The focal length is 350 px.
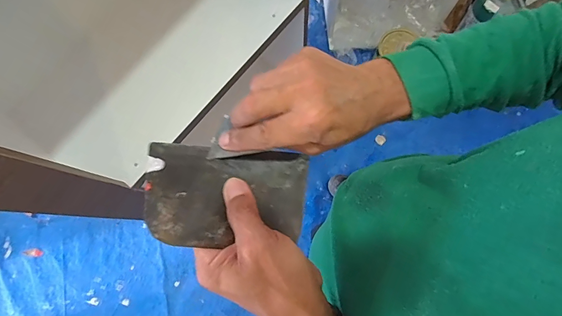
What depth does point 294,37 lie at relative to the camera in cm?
153.5

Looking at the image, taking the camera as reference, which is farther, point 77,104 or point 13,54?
point 77,104

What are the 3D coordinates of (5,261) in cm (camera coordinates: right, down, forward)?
(-112.5, 42.5, 143.1)

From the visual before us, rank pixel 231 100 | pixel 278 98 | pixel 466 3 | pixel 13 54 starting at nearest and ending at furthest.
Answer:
pixel 278 98, pixel 13 54, pixel 231 100, pixel 466 3

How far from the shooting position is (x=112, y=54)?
1.016 m

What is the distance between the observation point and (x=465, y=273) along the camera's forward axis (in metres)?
0.227

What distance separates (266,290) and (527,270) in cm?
16.1

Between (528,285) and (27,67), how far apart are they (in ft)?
3.485

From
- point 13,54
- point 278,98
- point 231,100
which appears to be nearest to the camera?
point 278,98

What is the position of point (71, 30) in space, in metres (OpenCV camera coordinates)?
(-0.554, -0.338, 0.927)

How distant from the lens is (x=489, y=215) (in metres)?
0.228

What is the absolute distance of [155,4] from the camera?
3.313ft

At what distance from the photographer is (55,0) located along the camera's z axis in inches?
34.41

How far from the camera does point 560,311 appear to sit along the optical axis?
0.562ft

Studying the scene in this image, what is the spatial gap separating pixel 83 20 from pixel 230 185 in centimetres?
89.5

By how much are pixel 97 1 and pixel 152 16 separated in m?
0.147

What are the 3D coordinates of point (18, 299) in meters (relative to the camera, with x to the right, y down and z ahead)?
(-1.060, 0.571, 1.410)

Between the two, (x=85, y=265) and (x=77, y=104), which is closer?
(x=77, y=104)

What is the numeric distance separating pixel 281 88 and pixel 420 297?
0.609ft

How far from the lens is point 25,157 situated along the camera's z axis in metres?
0.517

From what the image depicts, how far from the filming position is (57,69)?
3.038ft

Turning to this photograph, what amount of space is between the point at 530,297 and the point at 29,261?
173.7 cm

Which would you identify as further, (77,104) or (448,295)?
(77,104)
